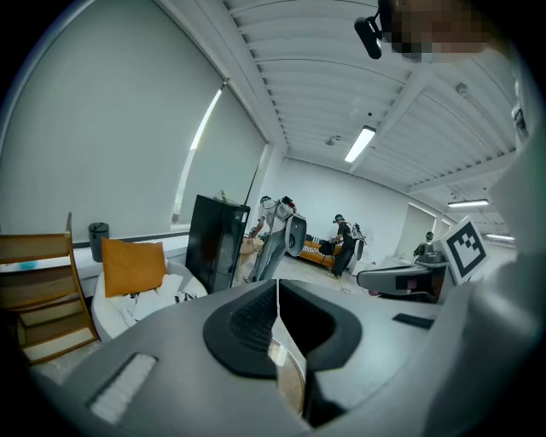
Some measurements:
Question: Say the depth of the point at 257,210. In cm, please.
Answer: Approximately 297.1 centimeters.

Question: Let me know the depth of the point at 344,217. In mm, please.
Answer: Approximately 3299 millimeters.

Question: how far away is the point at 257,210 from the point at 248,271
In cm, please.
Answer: Approximately 144.8 centimeters.

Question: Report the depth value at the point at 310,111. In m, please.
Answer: Approximately 1.780 meters.

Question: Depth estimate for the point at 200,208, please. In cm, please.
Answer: Approximately 106.7 centimeters.

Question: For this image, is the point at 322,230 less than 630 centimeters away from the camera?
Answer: Yes.

